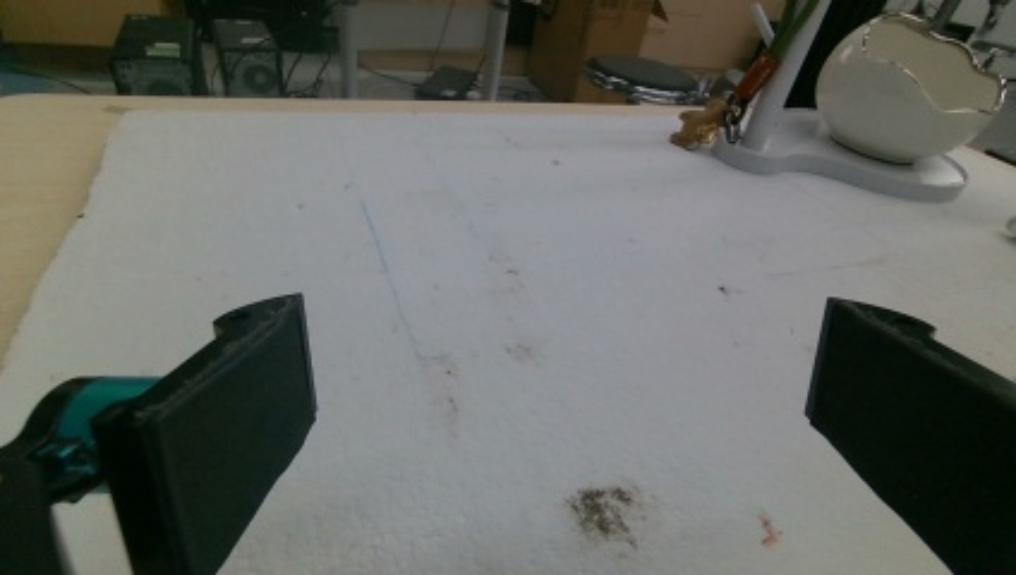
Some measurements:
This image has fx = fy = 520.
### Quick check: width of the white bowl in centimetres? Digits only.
12.7

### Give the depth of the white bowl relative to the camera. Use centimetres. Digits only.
40.2

